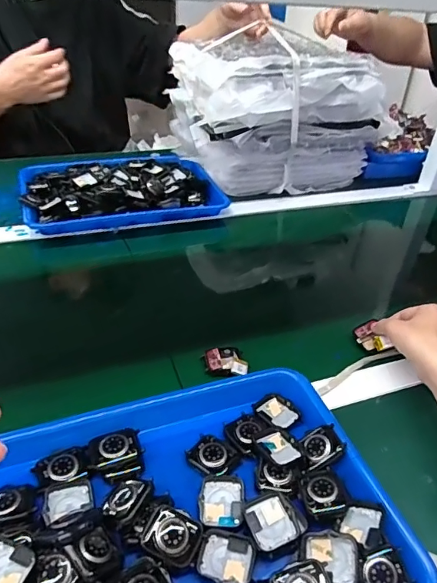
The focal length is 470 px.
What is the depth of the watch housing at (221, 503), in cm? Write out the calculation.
Edge pixels: (222, 476), (222, 528)
Real size: about 4.3 cm
Size in the image = 528 - 476 = 52 px
Distance = focal length * real size / size in the image = 470 * 4.3 / 52 = 38.9 cm
